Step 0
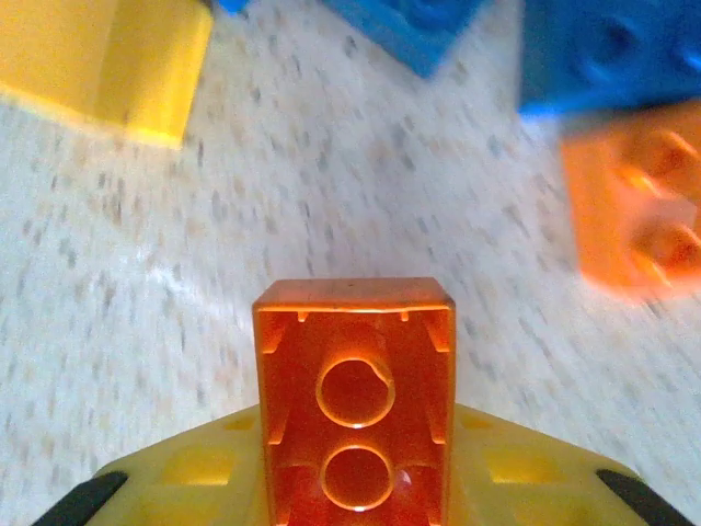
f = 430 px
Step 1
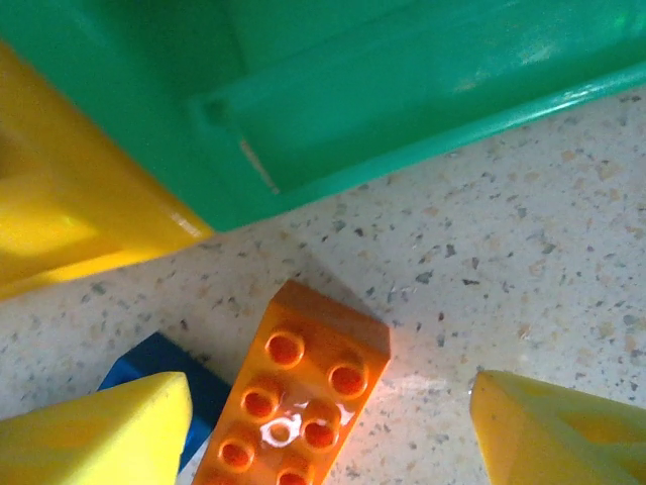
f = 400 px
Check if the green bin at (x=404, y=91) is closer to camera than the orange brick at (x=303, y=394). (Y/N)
Y
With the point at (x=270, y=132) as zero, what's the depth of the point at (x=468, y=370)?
0.048 m behind.
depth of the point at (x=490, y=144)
0.097 m from the camera.
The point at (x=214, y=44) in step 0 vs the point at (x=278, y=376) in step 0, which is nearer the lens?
Looks like the point at (x=278, y=376) in step 0.
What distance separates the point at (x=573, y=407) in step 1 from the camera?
Somewhere near 0.071 m.
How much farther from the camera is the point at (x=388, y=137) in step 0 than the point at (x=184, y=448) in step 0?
The point at (x=388, y=137) in step 0 sits 0.025 m further back.
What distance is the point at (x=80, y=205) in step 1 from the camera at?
I'd say 0.065 m.
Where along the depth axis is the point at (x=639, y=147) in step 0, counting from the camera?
It's about 0.075 m away.
